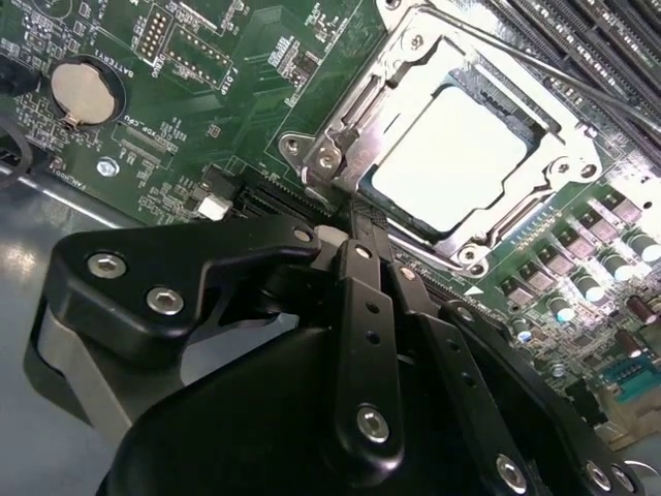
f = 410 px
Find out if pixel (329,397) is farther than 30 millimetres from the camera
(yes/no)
yes
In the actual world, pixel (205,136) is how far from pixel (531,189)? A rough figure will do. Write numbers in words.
one hundred twenty-two millimetres
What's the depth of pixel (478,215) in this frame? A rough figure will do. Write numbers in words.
one hundred fifty-seven millimetres
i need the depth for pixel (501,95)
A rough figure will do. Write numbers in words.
one hundred thirty-six millimetres
